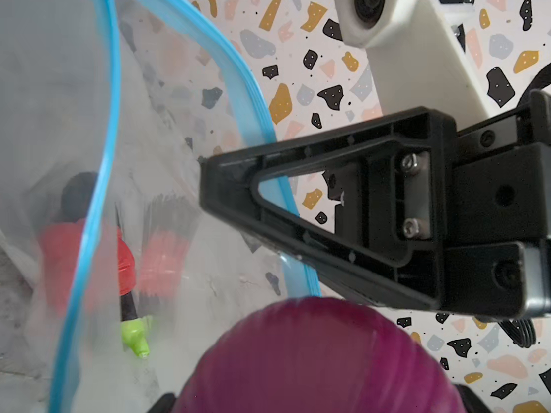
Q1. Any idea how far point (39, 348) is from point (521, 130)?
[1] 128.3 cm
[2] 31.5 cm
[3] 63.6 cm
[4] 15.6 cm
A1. 2

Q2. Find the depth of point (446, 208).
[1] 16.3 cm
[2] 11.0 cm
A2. 2

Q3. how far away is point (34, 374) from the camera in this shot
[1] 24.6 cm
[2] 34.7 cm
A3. 1

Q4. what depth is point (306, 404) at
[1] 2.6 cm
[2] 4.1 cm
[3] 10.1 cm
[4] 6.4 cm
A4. 4

